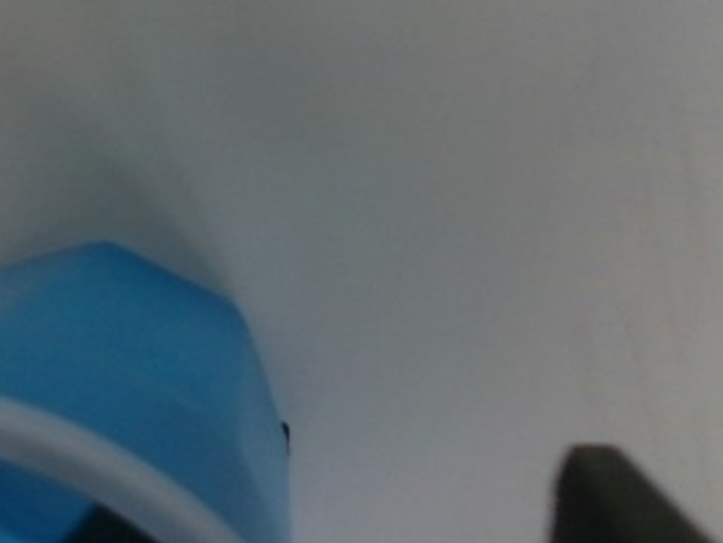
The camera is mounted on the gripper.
viewer distance to pixel [598, 66]	5.6 inches
the cup @ [66, 397] camera distance	5.1 inches
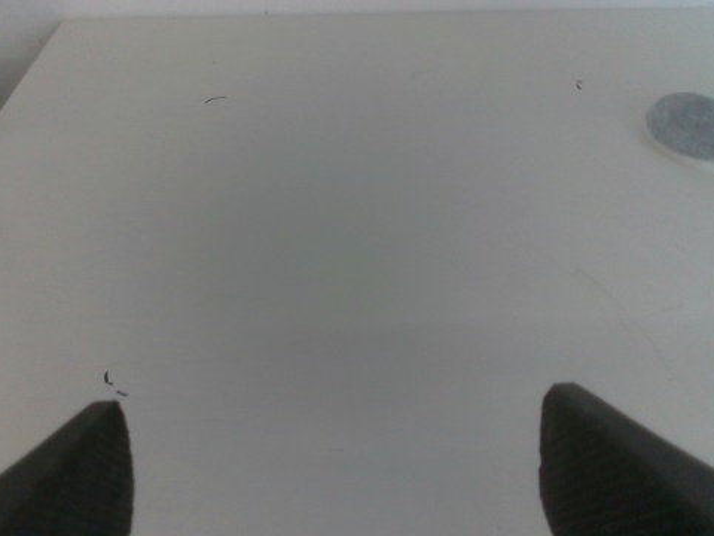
viewer distance to pixel [9, 389]	10.6 inches
pixel [543, 438] camera distance	4.6 inches
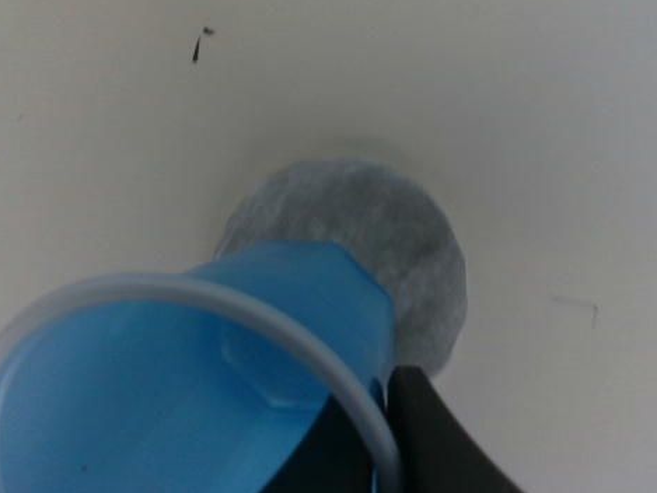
viewer distance to pixel [548, 266]	8.1 inches
the cup @ [177, 371] camera distance	7.6 inches
